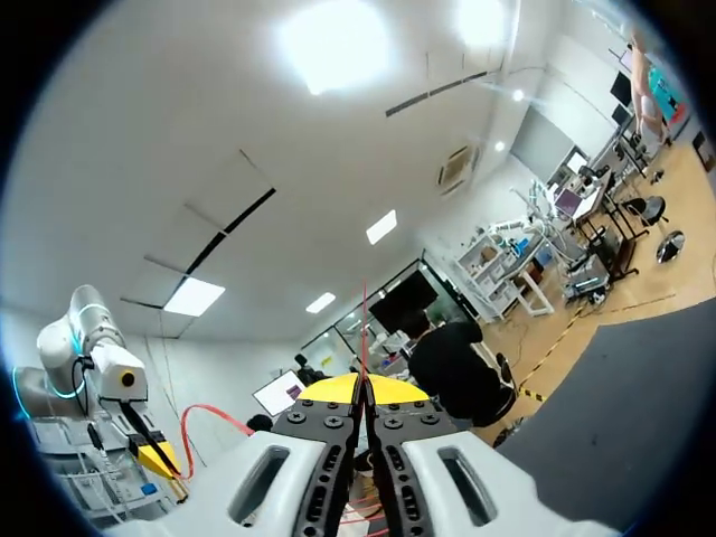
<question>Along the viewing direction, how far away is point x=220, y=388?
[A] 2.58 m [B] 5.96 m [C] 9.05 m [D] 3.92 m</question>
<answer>[A] 2.58 m</answer>
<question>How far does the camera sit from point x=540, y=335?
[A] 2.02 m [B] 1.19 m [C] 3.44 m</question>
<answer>[A] 2.02 m</answer>
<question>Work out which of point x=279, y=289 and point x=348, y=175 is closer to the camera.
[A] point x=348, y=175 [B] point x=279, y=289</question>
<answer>[A] point x=348, y=175</answer>
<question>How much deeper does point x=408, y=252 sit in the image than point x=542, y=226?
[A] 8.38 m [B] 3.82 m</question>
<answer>[B] 3.82 m</answer>
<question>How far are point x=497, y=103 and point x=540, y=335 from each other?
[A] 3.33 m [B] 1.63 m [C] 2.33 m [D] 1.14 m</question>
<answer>[A] 3.33 m</answer>
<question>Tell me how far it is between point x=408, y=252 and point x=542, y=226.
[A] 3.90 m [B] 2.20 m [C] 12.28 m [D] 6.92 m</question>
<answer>[A] 3.90 m</answer>
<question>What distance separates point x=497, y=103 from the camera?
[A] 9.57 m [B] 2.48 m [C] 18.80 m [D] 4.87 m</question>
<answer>[B] 2.48 m</answer>
